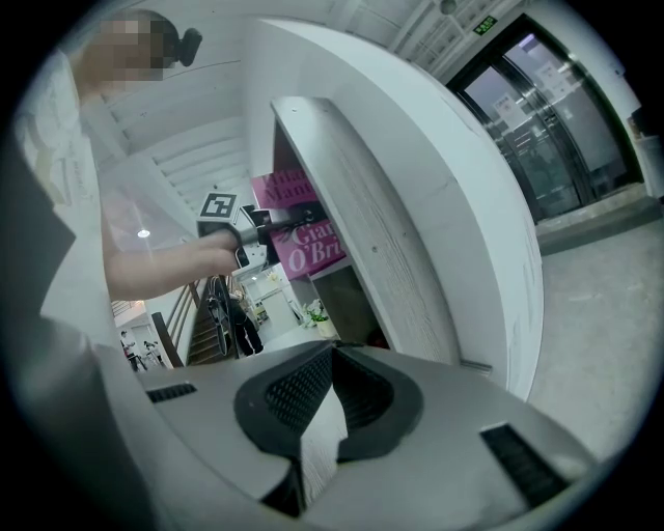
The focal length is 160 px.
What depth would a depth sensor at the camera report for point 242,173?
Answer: around 2011mm
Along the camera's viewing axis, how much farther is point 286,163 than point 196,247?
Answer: around 136mm
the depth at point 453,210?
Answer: around 175mm
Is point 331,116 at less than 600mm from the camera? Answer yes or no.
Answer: yes
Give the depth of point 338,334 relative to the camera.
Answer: around 422mm
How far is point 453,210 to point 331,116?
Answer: around 271mm
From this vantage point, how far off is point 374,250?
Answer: around 197mm
